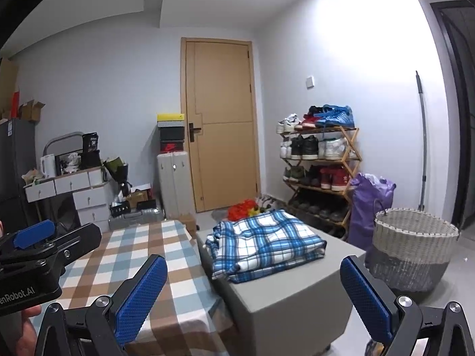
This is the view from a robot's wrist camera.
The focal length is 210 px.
Would the right arm have the shorter reach to the shoe rack at column 352, row 159, if arms stood at the photo's left and right edges?
1: no 2: yes
2
Suppose two grippers wait at opposite side edges of the image. Which one, left or right, has the longer reach to the shoe rack at column 352, row 159?
1: right 2: left
2
